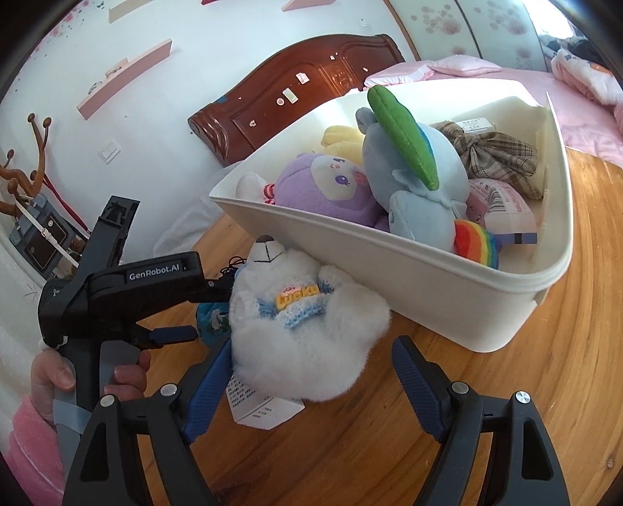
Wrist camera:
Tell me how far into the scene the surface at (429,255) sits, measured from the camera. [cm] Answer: approximately 6.4 cm
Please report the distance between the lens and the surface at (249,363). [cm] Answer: approximately 9.7 cm
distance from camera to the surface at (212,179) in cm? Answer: approximately 76.7 cm
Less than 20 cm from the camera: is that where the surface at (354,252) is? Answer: yes
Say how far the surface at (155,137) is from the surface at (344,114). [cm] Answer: approximately 94.2 cm
